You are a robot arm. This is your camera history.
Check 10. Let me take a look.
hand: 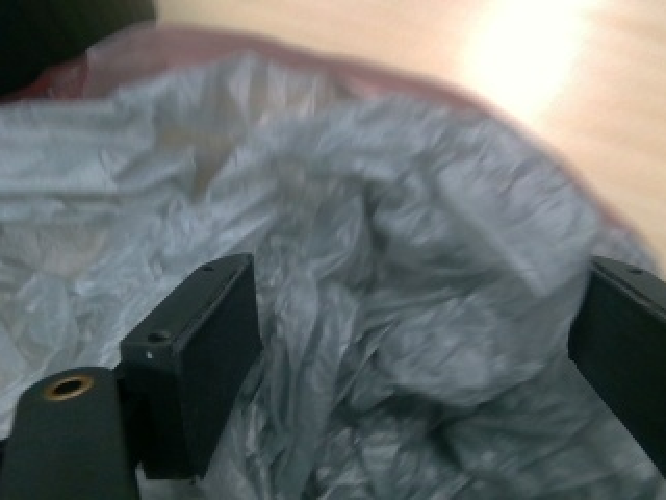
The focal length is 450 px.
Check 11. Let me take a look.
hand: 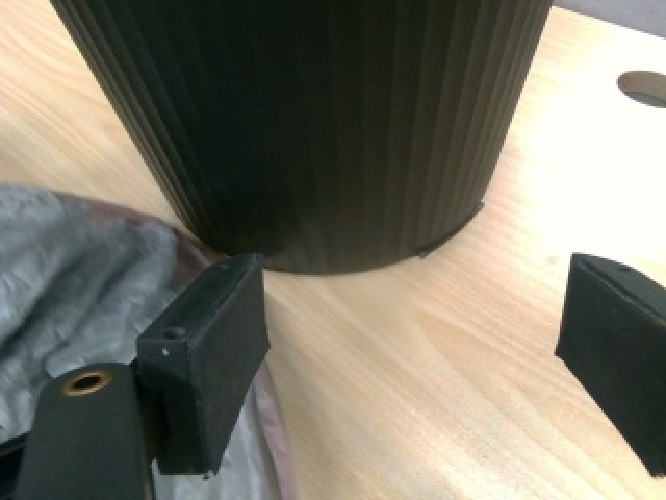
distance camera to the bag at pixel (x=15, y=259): 7.8 inches
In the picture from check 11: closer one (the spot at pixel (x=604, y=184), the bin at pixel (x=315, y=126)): the bin at pixel (x=315, y=126)
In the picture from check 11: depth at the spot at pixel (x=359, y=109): 5.8 inches
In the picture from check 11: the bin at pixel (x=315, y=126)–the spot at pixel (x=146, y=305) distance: 4.5 inches
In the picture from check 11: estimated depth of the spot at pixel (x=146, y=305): 8.1 inches
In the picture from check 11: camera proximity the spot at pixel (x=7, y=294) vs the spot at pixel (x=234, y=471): the spot at pixel (x=234, y=471)
